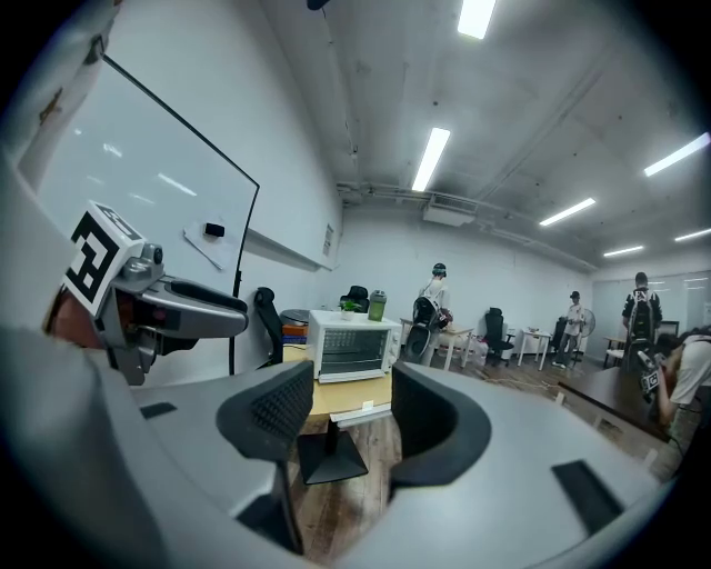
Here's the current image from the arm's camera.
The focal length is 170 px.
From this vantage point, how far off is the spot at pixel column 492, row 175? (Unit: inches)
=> 83.1 in
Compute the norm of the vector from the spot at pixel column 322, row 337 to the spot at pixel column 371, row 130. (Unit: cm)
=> 252.1 cm
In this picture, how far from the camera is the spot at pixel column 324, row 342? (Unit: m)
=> 0.921 m
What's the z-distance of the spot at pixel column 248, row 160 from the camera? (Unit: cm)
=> 95.2 cm
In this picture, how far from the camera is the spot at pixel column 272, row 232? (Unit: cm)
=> 145.1 cm
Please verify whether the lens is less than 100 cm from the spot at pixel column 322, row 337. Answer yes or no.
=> Yes
